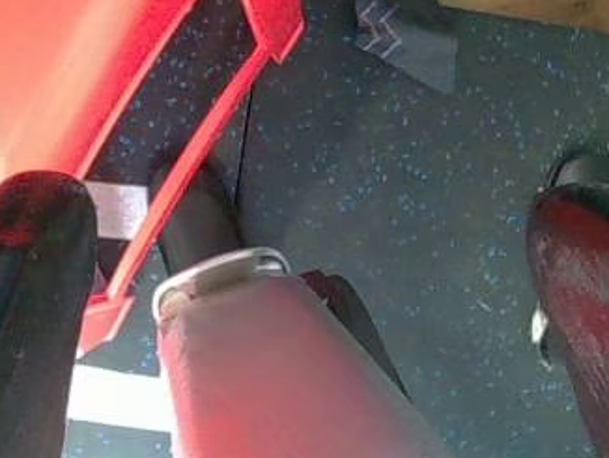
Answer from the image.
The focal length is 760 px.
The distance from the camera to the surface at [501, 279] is 71.1 cm.
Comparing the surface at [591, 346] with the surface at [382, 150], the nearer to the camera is the surface at [591, 346].
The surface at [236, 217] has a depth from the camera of 66.2 cm.
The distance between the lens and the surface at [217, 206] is 64.1 cm.
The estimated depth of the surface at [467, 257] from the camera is 70.3 cm.
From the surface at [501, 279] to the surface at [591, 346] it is 63.9 cm.
